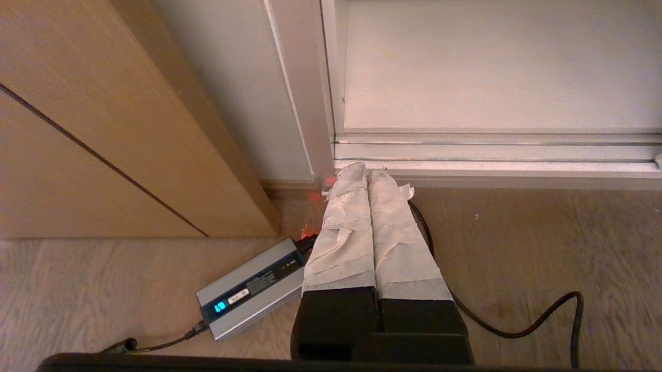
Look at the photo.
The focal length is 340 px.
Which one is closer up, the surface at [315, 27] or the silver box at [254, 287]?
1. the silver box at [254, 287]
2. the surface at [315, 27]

2. the surface at [315, 27]

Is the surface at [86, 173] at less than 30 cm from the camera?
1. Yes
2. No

2. No

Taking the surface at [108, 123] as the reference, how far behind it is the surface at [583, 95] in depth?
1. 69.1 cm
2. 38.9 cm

2. 38.9 cm

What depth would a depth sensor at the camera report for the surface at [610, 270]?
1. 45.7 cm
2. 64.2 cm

2. 64.2 cm

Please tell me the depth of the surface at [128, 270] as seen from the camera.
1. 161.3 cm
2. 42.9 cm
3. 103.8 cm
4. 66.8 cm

4. 66.8 cm

